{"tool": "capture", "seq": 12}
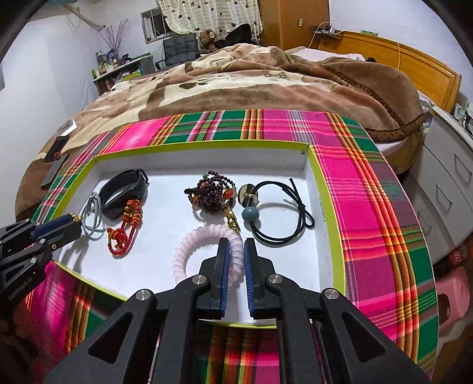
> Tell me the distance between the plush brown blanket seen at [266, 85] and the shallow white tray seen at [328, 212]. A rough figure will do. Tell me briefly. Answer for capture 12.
roughly 59 cm
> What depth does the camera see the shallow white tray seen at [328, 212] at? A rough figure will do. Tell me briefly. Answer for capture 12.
Close to 12 cm.
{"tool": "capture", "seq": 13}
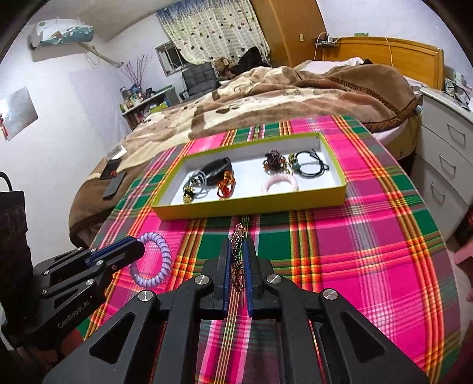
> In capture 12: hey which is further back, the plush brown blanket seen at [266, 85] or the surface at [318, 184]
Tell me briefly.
The plush brown blanket seen at [266, 85] is farther.
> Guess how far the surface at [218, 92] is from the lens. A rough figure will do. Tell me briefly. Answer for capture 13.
119 cm or so.
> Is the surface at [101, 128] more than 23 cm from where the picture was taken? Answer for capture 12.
yes
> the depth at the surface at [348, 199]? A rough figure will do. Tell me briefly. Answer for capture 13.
Estimated at 21 cm.
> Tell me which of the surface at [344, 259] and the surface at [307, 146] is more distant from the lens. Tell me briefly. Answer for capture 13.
The surface at [307, 146], it's more distant.
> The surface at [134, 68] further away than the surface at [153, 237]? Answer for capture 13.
yes
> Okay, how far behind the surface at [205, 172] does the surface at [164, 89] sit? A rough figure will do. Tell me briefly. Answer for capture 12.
44 cm behind.
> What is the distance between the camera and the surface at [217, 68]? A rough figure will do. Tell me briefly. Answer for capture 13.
I'd estimate 203 cm.
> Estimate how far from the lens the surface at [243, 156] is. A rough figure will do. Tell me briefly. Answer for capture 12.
It's roughly 18 cm from the lens.
